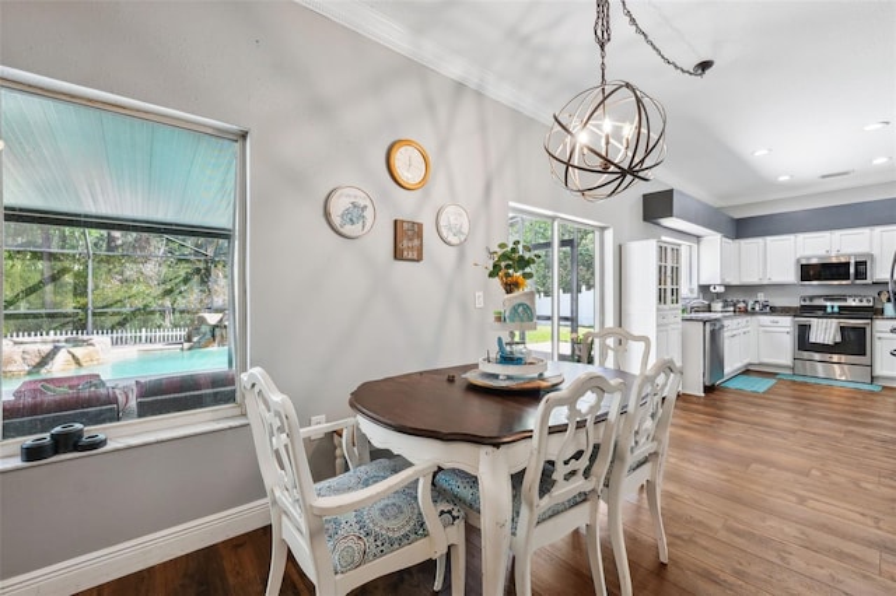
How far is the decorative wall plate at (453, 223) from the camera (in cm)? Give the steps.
Opposite edges: (453, 204), (453, 246)
Real size ≈ 30.1 cm
Size in the image = 246 - 204 = 42 px
Focal length ≈ 390 px
Depth = focal length × real size / size in the image = 390 × 30.1 / 42 = 279.5 cm
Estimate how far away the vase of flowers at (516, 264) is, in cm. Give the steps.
Opposite edges: (488, 257), (540, 257)
Real size ≈ 24.2 cm
Size in the image = 540 - 488 = 52 px
Depth = focal length × real size / size in the image = 390 × 24.2 / 52 = 181.5 cm
